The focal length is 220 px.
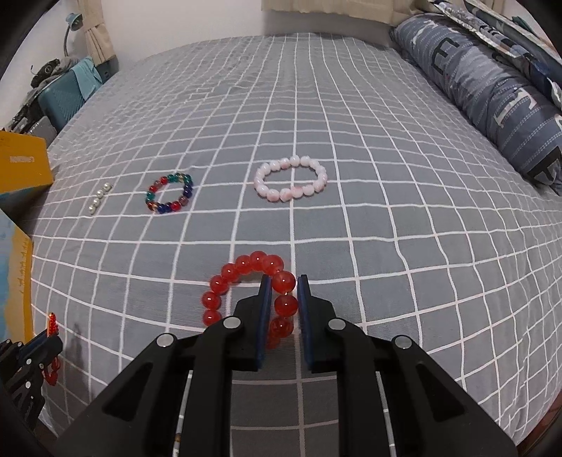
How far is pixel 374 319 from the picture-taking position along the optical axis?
144 mm

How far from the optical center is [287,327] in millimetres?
115

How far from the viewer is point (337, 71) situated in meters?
0.500

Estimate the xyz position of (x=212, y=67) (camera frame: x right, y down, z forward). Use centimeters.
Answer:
(-24.9, -54.2, 54.6)

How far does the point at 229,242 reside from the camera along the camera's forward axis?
0.181 metres

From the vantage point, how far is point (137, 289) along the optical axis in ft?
0.502

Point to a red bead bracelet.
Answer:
(245, 270)

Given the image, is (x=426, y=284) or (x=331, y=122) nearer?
(x=426, y=284)

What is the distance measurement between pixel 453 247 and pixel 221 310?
0.227m

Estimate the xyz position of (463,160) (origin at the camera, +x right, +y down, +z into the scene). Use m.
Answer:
(0.312, -0.121, 0.272)

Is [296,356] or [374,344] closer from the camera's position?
[374,344]

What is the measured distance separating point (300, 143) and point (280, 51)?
2.009ft

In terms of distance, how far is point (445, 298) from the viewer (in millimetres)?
149

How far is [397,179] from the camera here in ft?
0.758

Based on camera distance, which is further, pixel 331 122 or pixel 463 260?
pixel 331 122

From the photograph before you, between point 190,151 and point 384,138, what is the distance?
11.34 inches

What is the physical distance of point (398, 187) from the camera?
0.222 metres

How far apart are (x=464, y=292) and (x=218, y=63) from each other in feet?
2.814
